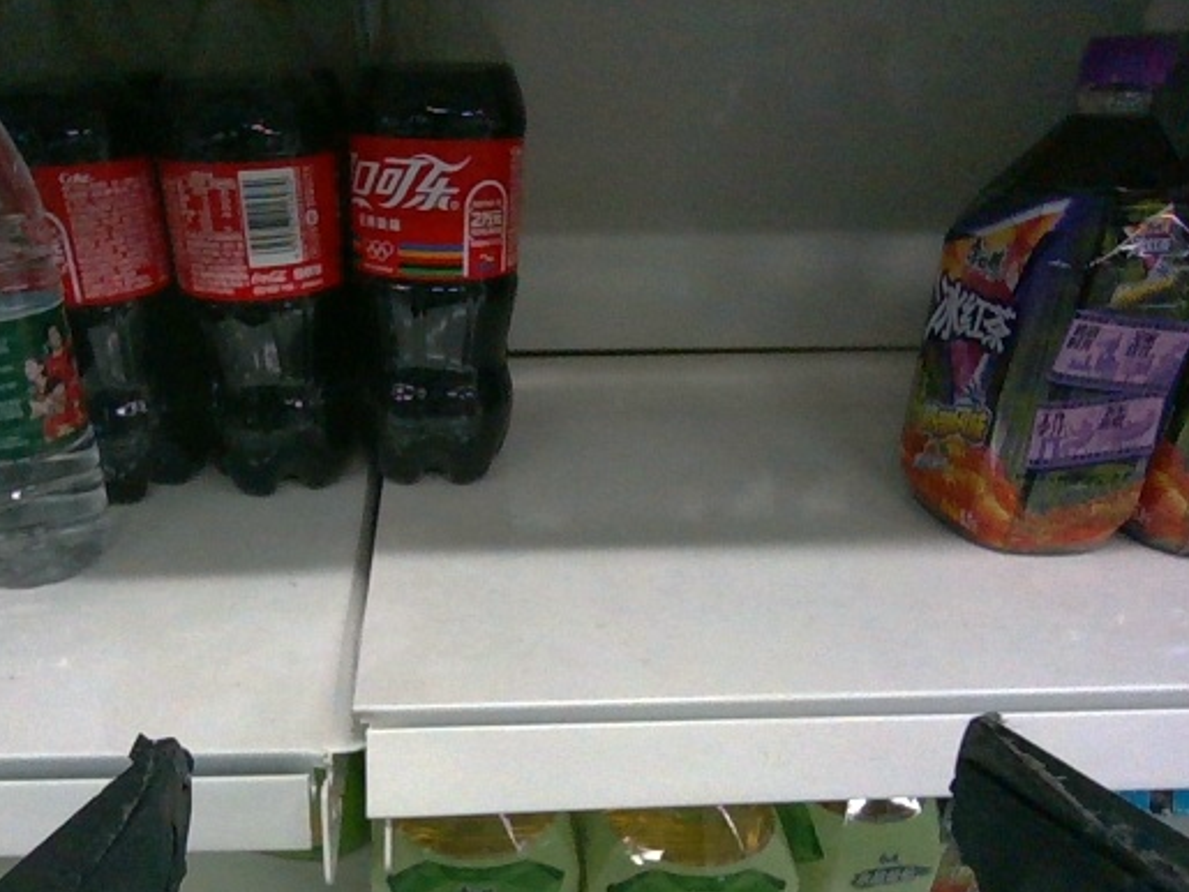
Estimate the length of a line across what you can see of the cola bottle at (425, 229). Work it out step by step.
True size: about 7.3 cm
Edges: (351, 227), (517, 232)
Size in the image = sqrt((517 - 351)^2 + (232 - 227)^2) = 166 px
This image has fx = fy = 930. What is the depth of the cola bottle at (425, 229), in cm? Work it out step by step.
Depth = focal length * true size / size in the image = 930 * 7.3 / 166 = 40.9 cm
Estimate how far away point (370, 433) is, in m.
0.460
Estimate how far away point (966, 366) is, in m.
0.385
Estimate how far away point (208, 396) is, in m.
0.450
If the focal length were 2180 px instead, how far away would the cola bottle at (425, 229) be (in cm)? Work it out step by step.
Depth = focal length * true size / size in the image = 2180 * 7.3 / 166 = 95.9 cm
